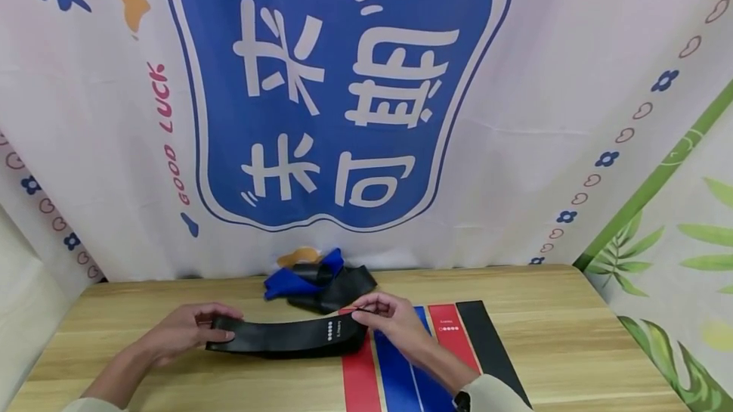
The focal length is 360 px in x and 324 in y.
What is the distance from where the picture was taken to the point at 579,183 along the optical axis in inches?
25.55

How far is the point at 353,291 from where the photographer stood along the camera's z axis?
0.677 metres

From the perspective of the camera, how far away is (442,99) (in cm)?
51.5

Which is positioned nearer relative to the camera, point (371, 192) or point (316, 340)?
point (316, 340)

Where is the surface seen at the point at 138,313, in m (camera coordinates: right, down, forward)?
(-0.405, 0.212, 0.611)

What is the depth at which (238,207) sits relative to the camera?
0.583m

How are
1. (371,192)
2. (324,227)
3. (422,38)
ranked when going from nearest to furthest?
(422,38) < (371,192) < (324,227)

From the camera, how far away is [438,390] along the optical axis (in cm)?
54.3

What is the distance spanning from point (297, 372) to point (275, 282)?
188mm

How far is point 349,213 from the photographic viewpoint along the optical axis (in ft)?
2.055

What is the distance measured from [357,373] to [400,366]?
7.2 cm

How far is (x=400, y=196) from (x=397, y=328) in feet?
0.799

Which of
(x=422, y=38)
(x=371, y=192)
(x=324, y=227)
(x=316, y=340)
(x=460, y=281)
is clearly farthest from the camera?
(x=460, y=281)

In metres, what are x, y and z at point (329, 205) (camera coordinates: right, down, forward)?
(-0.063, -0.001, 0.621)

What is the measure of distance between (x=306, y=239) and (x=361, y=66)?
0.352 meters

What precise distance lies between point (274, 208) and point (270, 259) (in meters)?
0.139

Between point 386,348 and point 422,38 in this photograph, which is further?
point 386,348

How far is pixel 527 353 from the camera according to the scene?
0.607 metres

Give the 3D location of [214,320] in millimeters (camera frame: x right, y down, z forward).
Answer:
(-236, 197, 542)

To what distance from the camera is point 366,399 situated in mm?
527

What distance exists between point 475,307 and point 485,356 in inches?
4.28

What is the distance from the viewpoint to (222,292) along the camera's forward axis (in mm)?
661

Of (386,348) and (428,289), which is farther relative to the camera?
(428,289)
